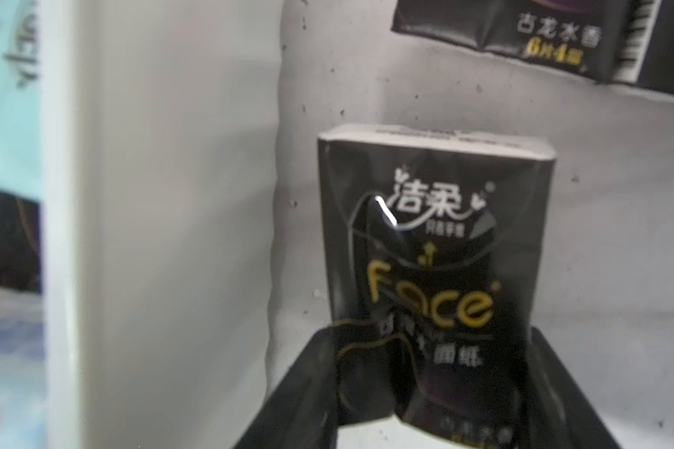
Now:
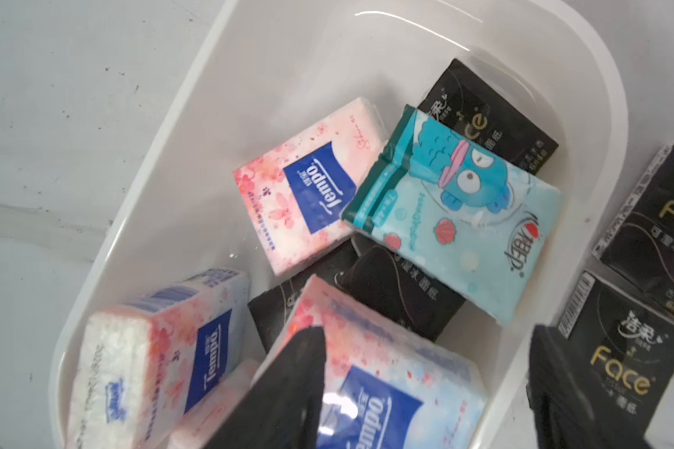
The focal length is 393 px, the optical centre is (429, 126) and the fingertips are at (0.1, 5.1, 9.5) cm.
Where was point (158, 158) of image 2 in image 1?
out of view
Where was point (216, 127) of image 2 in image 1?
out of view
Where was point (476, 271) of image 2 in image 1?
out of view
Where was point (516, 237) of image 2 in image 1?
[27, 13]
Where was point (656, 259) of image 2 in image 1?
out of view
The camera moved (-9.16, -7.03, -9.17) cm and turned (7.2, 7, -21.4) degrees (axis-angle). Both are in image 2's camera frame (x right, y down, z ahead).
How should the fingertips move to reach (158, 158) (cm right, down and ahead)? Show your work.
Match in image 1: out of view, so can't triangulate
Depth ≈ 15.6 cm
Right of the camera = (x − centre x) × depth / focal length = (158 − 429) × 15.6 / 393 = -10.8 cm
Down from the camera = (y − centre y) × depth / focal length = (158 − 126) × 15.6 / 393 = 1.3 cm
Offset = (right, down, depth) − fingertips = (-10.8, 1.3, 15.6) − (0.1, 5.1, 9.5) = (-10.9, -3.8, 6.1) cm
Between the fingers? no
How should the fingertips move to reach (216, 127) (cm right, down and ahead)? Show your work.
Match in image 1: out of view, so can't triangulate
Depth ≈ 17.8 cm
Right of the camera = (x − centre x) × depth / focal length = (216 − 429) × 17.8 / 393 = -9.6 cm
Down from the camera = (y − centre y) × depth / focal length = (127 − 126) × 17.8 / 393 = 0.0 cm
Offset = (right, down, depth) − fingertips = (-9.6, 0.0, 17.8) − (0.1, 5.1, 9.5) = (-9.7, -5.1, 8.3) cm
Between the fingers? no
